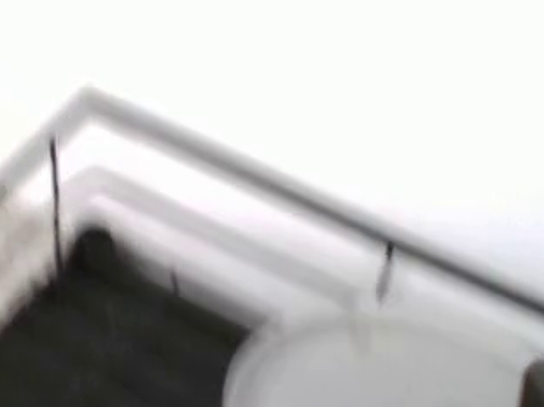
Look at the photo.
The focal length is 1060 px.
please estimate depth for the point at <488, 355>
[millimeters]
=> Roughly 598mm.
between the point at <37, 252> and the point at <245, 376> which is further from camera
=> The point at <37, 252>.
Where along the depth axis is the point at <79, 346>, counting from the camera, in millimeters?
=> Roughly 669mm.
How far away does the point at <147, 250> sit from the point where this was shot, in millimeters?
=> Roughly 696mm.
How far is the point at <198, 303> from where the picture was taken, in millimeters?
=> Roughly 705mm.
